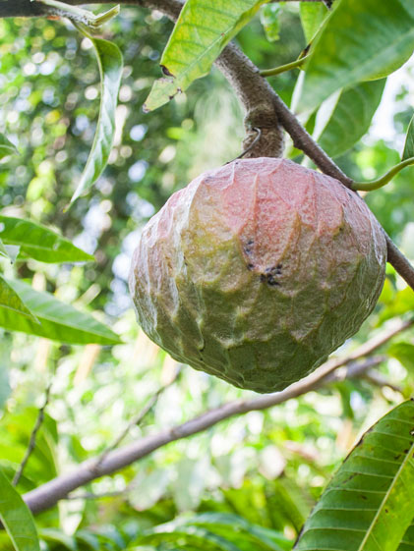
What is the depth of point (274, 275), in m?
0.30
